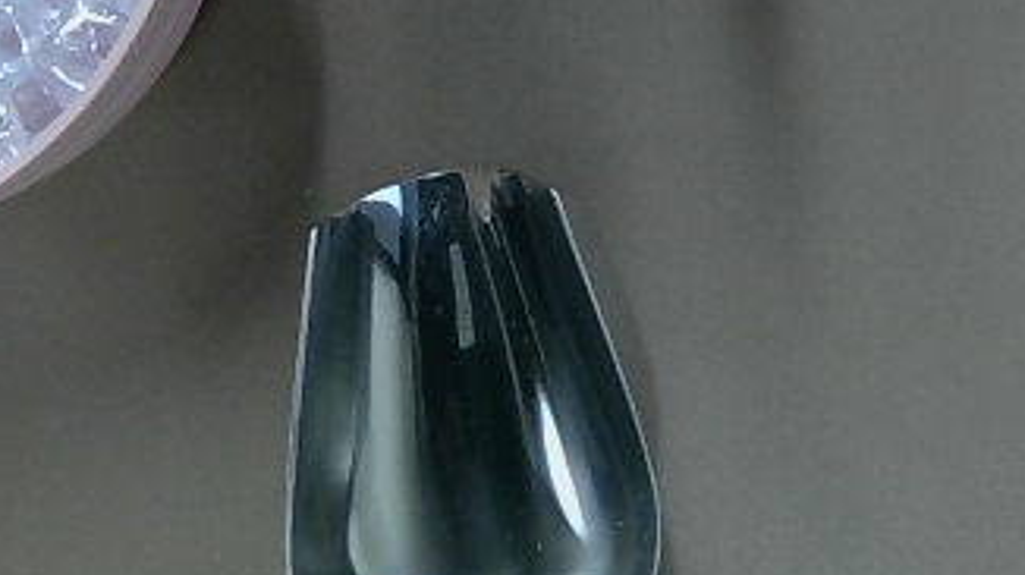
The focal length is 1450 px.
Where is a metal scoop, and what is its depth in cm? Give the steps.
Location: (473, 494)
Opposite edges: (287, 545), (658, 545)
Size in the image = 658 - 287 = 371 px
Physical size: about 9.7 cm
Distance from the camera = focal length * physical size / size in the image = 1450 * 9.7 / 371 = 37.9 cm
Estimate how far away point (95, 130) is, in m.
0.361
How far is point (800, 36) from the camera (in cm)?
41.0
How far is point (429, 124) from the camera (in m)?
0.418
